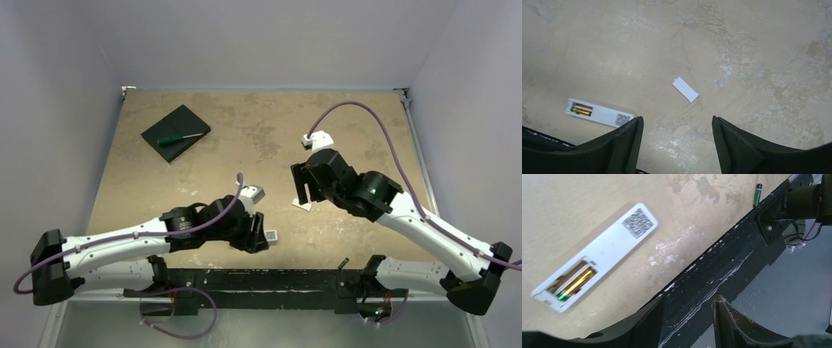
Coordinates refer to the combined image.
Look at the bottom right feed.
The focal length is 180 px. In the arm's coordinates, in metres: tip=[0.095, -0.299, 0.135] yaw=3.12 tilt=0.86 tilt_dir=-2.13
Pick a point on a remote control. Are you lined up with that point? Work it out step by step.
Remote control: pixel (598, 251)
Spot straight below the gripper: (647, 274)
Error right in the image ≈ -0.059 m
Error up in the image ≈ 0.035 m
Image right, in the arm's axes = (cos(yaw), sin(yaw)) = (cos(3.12), sin(3.12)) = (-1.000, 0.022)
Image up, in the arm's axes = (-sin(yaw), cos(yaw)) = (-0.022, -1.000)
Move = error right × image right + error up × image up = -0.059 × (-1.000, 0.022) + 0.035 × (-0.022, -1.000) = (0.058, -0.036) m
Target = tip + move = (0.095, -0.299) + (0.058, -0.036) = (0.153, -0.335) m
Length of the move = √(0.058² + (-0.036)²) = 0.068 m
Lined up (within 0.02 m)? 0.068 ≥ 0.02, so no
